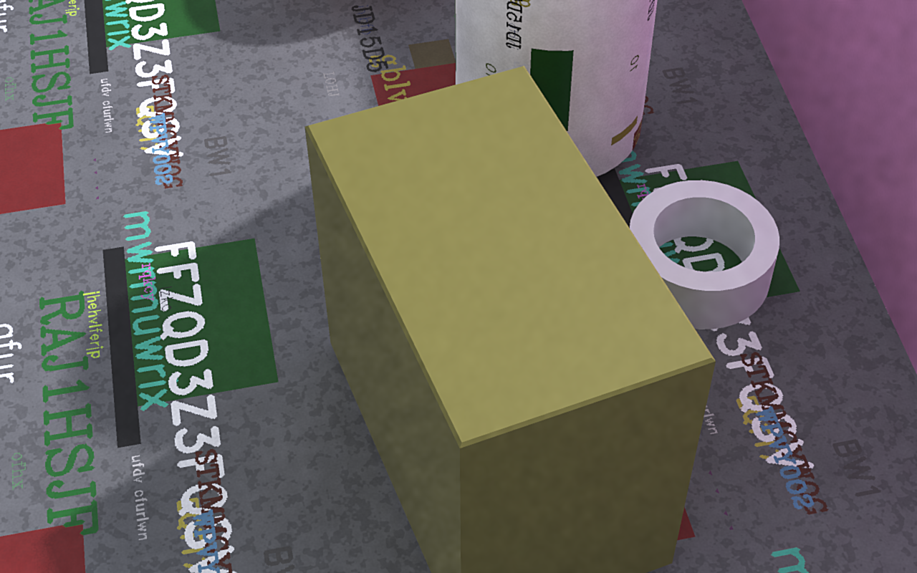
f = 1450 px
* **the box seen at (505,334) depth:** 13 inches.
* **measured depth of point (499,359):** 13 inches.
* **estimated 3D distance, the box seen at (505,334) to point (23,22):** 12 inches.
